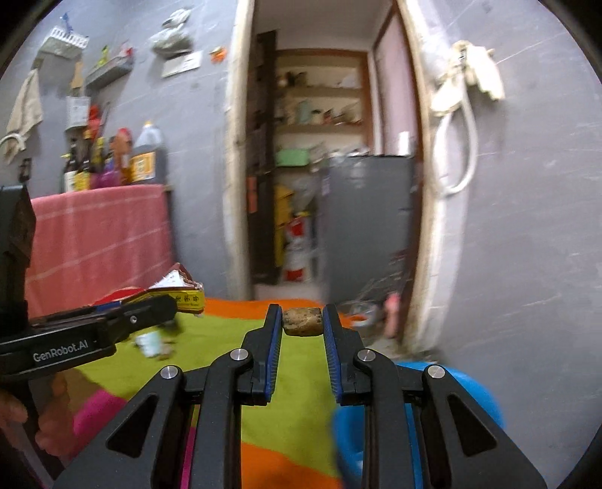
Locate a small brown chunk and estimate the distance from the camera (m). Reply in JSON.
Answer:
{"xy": [302, 321], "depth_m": 0.116}

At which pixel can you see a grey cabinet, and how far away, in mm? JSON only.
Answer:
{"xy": [365, 222], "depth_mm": 1103}

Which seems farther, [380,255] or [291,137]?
[291,137]

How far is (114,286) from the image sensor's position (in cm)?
43.7

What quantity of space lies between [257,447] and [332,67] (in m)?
2.466

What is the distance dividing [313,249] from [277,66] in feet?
5.798

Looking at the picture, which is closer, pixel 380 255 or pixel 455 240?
pixel 455 240

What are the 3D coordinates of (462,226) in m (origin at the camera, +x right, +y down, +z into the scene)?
(0.604, -0.091, 0.697)

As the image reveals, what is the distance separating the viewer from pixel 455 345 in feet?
2.261

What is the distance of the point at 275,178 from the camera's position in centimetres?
180.9

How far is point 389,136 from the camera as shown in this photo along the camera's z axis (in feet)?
4.950

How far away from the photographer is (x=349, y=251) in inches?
44.89

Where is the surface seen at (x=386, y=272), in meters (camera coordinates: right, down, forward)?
(0.450, 0.108, 1.129)

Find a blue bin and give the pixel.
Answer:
(481, 393)

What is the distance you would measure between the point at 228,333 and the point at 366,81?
2.180m

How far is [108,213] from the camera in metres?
0.414

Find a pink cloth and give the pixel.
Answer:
[94, 241]

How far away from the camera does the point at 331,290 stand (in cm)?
119.2

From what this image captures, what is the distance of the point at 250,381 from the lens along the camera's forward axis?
7.2cm

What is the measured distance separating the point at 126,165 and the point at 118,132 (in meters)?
0.205

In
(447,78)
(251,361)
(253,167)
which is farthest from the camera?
(253,167)
